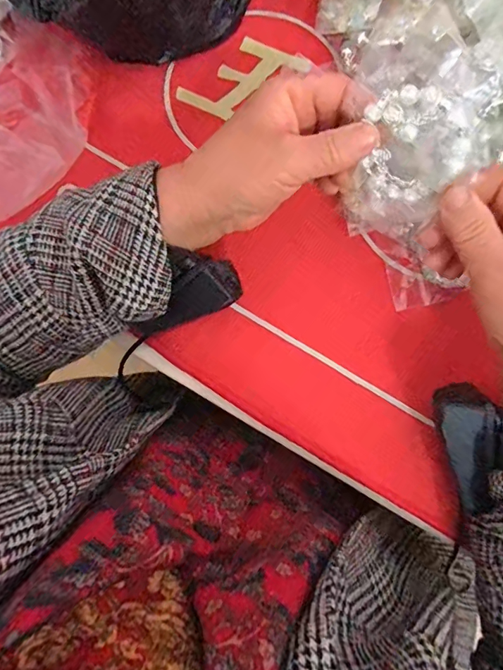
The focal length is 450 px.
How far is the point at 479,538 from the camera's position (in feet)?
0.885

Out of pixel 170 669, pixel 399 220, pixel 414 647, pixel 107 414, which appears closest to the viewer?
pixel 170 669

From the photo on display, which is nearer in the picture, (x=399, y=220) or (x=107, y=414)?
(x=399, y=220)

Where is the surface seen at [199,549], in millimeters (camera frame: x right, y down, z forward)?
(-24, 101, 231)

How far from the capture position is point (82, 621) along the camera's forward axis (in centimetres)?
20.3

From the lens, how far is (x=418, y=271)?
0.309m

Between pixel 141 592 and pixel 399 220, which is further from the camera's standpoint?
pixel 399 220

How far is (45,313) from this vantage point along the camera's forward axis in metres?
0.266

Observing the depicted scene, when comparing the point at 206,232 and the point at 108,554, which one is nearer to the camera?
the point at 108,554

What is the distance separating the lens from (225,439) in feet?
1.104

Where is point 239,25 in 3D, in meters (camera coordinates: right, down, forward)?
(-0.009, -0.246, 0.330)

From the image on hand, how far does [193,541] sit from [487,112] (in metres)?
0.309

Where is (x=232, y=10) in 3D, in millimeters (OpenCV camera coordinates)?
(-15, -251, 321)

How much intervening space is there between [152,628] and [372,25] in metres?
0.384

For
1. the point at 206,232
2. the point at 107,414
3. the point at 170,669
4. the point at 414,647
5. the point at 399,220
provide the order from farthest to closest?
the point at 107,414 → the point at 399,220 → the point at 206,232 → the point at 414,647 → the point at 170,669

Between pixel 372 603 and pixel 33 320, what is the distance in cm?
24.5

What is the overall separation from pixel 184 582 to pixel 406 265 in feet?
0.760

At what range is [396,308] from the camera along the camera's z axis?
1.005ft

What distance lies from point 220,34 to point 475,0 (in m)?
0.184

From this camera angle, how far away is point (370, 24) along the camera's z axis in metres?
0.301

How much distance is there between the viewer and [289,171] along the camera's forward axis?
227 mm

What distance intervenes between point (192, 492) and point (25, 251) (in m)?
0.165

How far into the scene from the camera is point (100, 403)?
317mm
